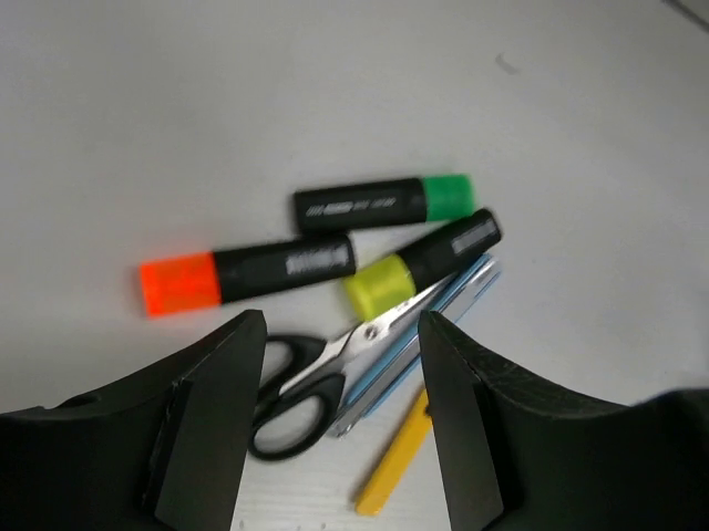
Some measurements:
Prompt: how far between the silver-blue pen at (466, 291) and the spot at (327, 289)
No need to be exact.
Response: About 3 in apart.

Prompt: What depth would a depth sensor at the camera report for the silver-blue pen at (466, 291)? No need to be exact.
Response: It's about 10 in away.

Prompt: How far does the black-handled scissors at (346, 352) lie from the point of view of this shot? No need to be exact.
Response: 9 in, roughly.

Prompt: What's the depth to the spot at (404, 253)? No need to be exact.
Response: Estimated at 9 in.

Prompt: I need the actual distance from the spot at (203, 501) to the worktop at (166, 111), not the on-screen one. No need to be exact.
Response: Somewhere around 7 in.

